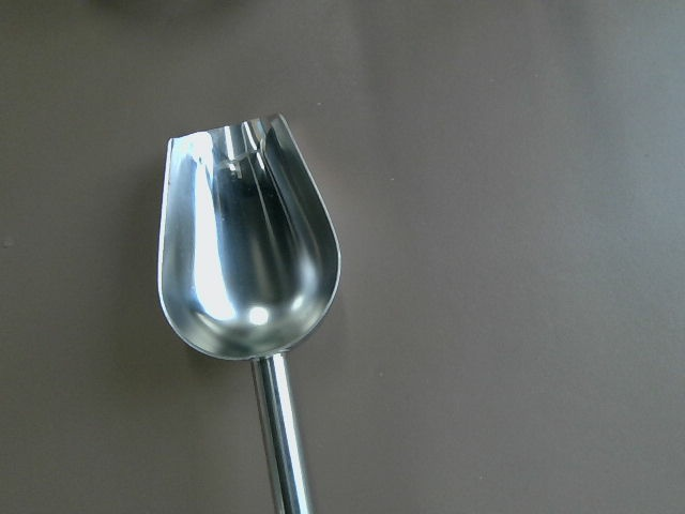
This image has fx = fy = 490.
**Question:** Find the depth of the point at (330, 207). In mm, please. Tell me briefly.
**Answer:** Close to 304mm.

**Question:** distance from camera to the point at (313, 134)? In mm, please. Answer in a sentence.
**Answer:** I'd say 310mm.

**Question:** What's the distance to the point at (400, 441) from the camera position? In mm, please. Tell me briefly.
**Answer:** About 287mm from the camera.

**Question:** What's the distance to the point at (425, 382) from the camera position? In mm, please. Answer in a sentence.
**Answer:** Its depth is about 290mm.

